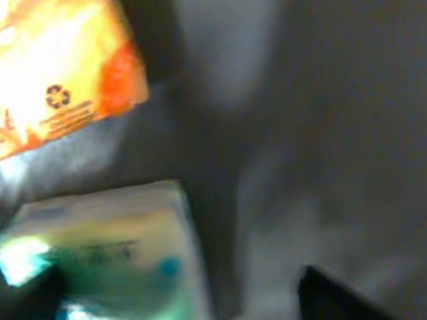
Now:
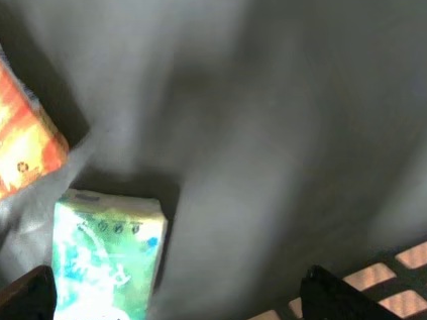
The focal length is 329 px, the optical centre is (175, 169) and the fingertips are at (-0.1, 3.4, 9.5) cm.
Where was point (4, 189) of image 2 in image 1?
[15, 138]
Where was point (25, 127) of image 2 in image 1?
[73, 6]
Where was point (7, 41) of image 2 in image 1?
out of view
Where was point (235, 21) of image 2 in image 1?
out of view
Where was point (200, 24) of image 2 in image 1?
out of view
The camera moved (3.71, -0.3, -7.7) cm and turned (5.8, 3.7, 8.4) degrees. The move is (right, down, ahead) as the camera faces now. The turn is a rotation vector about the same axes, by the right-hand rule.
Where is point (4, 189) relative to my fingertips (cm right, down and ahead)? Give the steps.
Match in image 1: (15, 138)
Lens distortion: small
Corrected for the turn = (15, 138) rotated by (-5.8, -3.7, -8.4) degrees = (-12, 197)
Disparity in x = -12 - 4 = -16 px
Pixels from centre = -12 - 175 = -187 px
Depth = (focal length * move right - pixels from centre * move ahead) / disparity = (329 * 3.71 - (-187) * (-7.7)) / (-16) = (1220.59 - 1439.9) / (-16) = -219.31 / (-16) = 13.7 cm
Right of the camera = (x - centre x) * depth / focal length = (4 - 175) * 13.7 / 329 = -7.1 cm
Down from the camera = (y - centre y) * depth / focal length = (189 - 169) * 13.7 / 329 = 0.8 cm
From the fingertips = (right, down, depth) - fingertips = (-7.1, 0.8, 13.7) - (-0.1, 3.4, 9.5) = (-7.0, -2.6, 4.2) cm
If I closed now, would that point be between the fingertips? no
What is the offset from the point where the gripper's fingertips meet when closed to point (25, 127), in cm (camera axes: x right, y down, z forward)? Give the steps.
Match in image 1: (73, 6)
Lens distortion: small
Corrected for the turn = (73, 6) rotated by (-5.8, -3.7, -8.4) degrees = (34, 60)
Disparity in y = 60 - 127 = -67 px
Pixels from centre = 60 - 169 = -109 px
Depth = (focal length * move down - pixels from centre * move ahead) / disparity = (329 * (-0.3) - (-109) * (-7.7)) / (-67) = (-98.7 - 839.3) / (-67) = -938 / (-67) = 14.0 cm
Right of the camera = (x - centre x) * depth / focal length = (25 - 175) * 14.0 / 329 = -6.4 cm
Down from the camera = (y - centre y) * depth / focal length = (127 - 169) * 14.0 / 329 = -1.8 cm
From the fingertips = (right, down, depth) - fingertips = (-6.4, -1.8, 14.0) - (-0.1, 3.4, 9.5) = (-6.3, -5.2, 4.5) cm
If I closed now, would that point be between the fingertips? no
